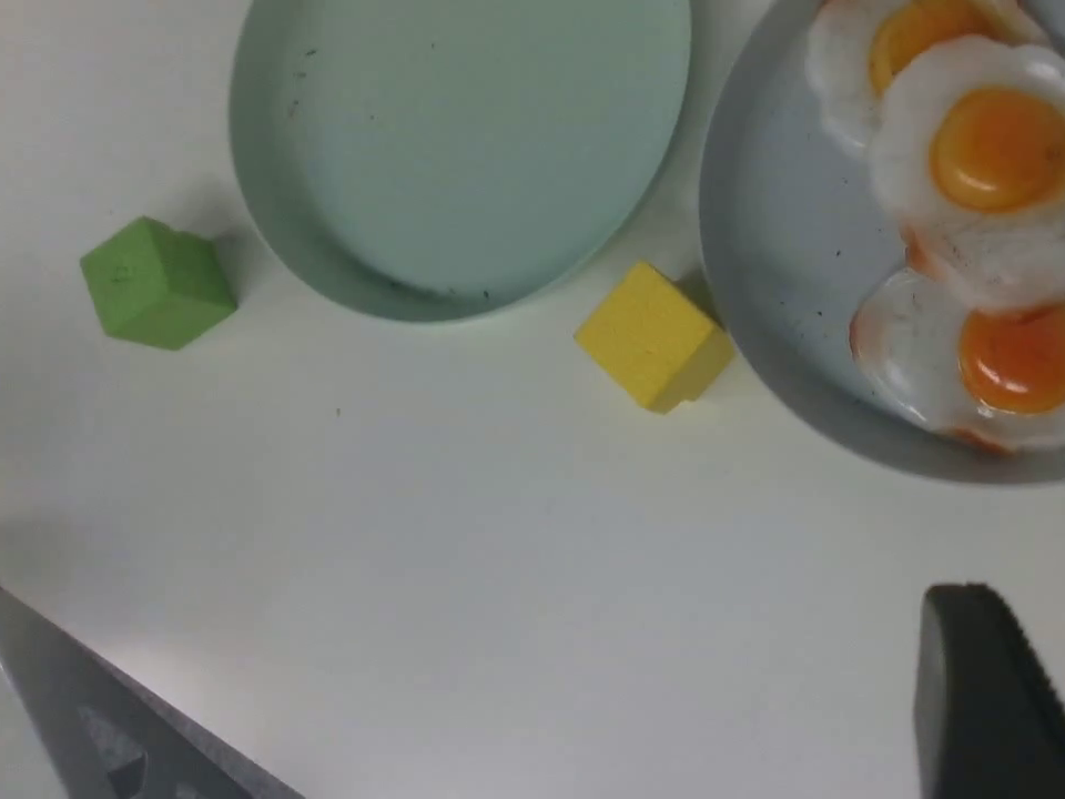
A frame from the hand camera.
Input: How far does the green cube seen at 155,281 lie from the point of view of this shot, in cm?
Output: The depth is 37 cm.
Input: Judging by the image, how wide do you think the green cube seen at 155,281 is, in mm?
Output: About 50 mm, judging by the image.
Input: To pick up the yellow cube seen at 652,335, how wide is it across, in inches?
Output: Maybe 2 in.
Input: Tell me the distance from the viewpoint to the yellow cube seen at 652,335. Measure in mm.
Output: It's 317 mm away.
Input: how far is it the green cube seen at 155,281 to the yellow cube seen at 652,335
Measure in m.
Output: Estimated: 0.20 m.
